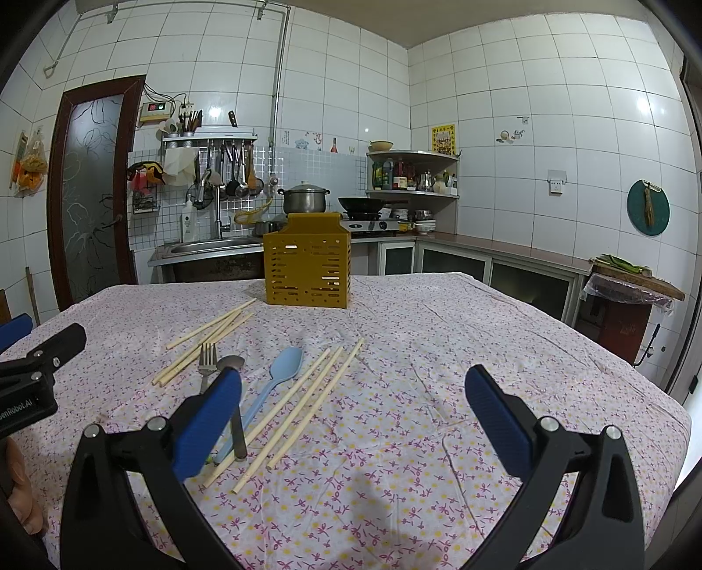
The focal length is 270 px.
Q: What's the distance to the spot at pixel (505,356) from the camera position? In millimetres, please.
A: 297
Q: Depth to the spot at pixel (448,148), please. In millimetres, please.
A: 1946
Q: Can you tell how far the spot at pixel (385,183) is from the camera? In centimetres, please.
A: 202.8
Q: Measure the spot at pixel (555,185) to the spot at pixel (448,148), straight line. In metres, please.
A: 0.960
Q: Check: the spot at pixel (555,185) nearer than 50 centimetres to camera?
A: No.
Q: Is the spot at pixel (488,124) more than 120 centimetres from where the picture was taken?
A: Yes.
